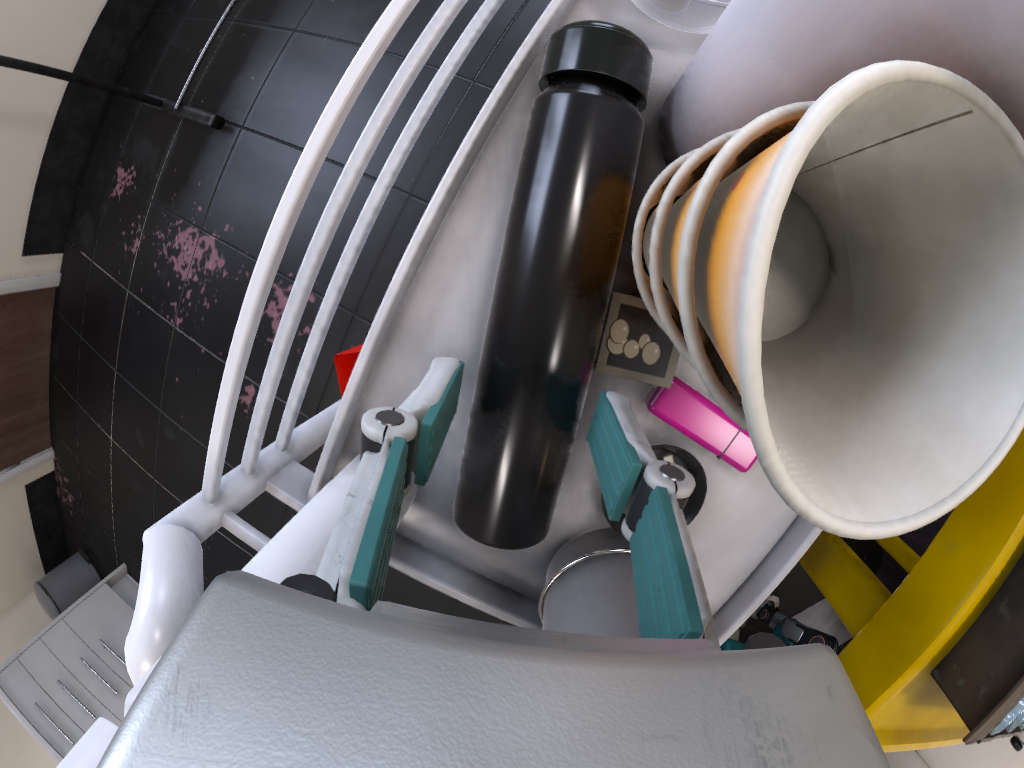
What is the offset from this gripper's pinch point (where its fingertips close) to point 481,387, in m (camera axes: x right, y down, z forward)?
(-0.019, -0.013, 0.014)

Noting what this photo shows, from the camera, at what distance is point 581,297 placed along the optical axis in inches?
6.50

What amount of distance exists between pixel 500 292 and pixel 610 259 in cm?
4.6

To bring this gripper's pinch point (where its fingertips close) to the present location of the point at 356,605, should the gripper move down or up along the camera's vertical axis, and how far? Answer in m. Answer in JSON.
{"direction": "down", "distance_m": 0.027}

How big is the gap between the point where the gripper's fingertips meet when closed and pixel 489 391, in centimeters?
2.1

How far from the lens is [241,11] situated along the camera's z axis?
0.748 meters

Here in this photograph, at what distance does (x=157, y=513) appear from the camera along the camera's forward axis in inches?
46.20

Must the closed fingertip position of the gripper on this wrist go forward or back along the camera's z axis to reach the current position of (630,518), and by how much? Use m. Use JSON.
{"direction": "back", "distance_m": 0.038}

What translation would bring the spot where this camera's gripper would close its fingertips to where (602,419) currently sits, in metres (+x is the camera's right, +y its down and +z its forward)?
(0.031, 0.000, 0.003)

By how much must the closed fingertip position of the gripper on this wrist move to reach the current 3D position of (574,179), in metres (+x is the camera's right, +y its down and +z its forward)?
(0.017, -0.091, -0.020)

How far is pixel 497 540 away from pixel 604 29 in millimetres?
226

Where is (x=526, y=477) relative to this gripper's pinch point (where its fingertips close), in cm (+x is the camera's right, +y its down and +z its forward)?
(0.0, 2.5, 1.1)

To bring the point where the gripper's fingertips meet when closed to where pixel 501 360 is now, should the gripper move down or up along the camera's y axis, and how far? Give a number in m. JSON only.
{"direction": "up", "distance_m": 0.024}

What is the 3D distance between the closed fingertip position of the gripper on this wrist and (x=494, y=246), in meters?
0.091

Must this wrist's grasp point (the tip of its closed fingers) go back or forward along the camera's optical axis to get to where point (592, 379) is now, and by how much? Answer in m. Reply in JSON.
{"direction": "forward", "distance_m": 0.048}

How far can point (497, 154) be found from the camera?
19.7cm

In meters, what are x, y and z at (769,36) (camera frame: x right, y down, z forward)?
(0.063, -0.084, 0.070)

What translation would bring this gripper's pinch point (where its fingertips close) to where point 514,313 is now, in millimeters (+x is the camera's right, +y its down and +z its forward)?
(-5, -42, -2)

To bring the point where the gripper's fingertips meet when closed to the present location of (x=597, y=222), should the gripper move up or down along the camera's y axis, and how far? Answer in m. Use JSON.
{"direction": "up", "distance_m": 0.076}

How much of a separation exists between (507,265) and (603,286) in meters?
0.039
